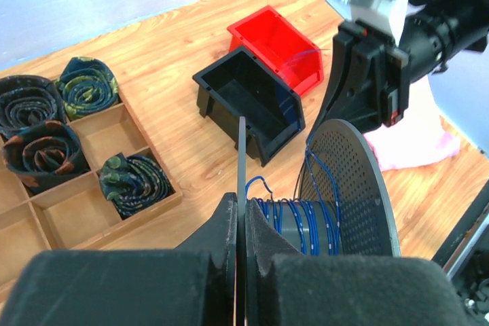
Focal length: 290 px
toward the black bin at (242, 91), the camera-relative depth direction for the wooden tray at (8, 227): farther
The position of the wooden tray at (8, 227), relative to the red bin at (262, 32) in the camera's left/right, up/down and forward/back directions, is 35.6 cm left, 36.0 cm down and 21.7 cm back.
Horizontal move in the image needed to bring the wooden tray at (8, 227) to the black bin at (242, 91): right.
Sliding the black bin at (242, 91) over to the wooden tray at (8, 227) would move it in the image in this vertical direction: down.
